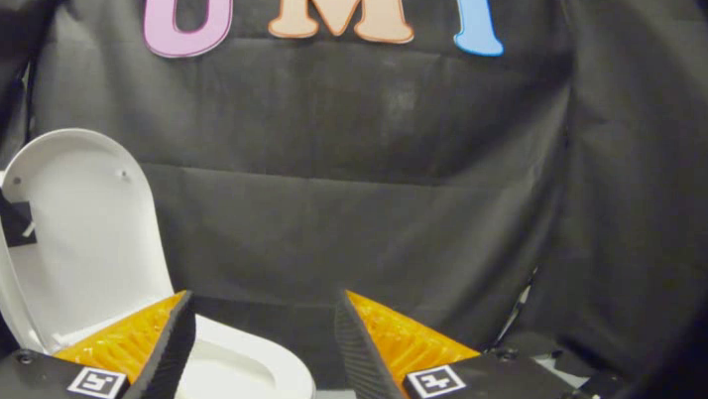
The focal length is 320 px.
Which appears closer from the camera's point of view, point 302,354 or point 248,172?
point 248,172

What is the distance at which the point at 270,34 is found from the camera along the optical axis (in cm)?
64.2

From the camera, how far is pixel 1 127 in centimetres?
46.6

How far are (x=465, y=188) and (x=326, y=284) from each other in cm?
44.3

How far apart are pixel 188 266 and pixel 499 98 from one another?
0.95 metres

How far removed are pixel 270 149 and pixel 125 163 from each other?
1.071 ft

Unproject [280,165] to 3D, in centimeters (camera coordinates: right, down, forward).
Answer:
(-16.8, -9.0, 72.5)

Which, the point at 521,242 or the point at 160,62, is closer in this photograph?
the point at 160,62

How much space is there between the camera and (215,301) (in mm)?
772

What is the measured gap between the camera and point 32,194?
30.2 centimetres

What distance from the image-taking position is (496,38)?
2.349ft

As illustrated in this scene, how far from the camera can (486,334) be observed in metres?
0.89

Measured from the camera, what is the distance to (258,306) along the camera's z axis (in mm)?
790

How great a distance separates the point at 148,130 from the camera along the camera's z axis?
67.0 centimetres

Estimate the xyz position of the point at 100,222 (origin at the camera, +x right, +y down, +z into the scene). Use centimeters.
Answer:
(-43.5, 5.9, 44.2)

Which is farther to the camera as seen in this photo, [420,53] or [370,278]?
[370,278]

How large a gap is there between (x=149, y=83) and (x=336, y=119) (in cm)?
48.8

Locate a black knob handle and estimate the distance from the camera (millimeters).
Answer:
[0,203], 236 millimeters
